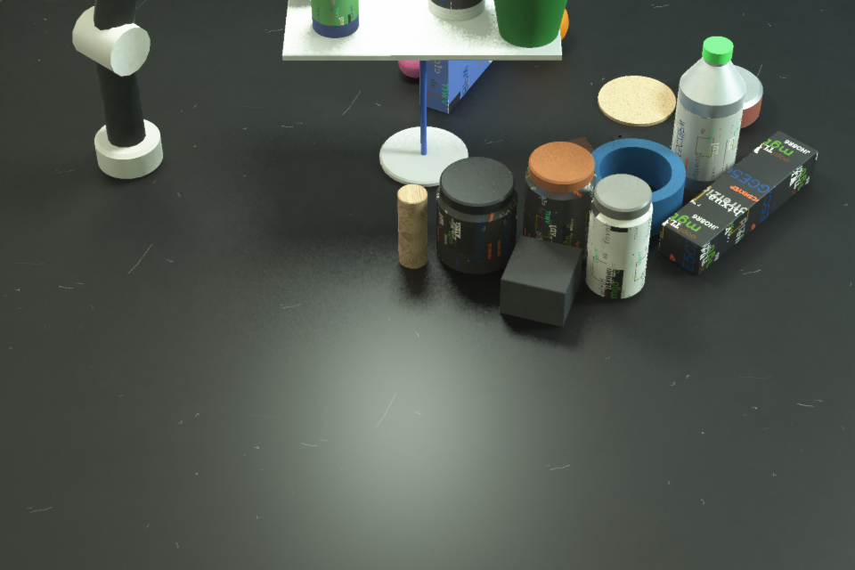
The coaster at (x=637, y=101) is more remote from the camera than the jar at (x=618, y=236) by 0.3 m.
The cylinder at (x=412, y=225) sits 1.7 m from the camera.
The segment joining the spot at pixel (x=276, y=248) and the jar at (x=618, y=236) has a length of 0.4 m.
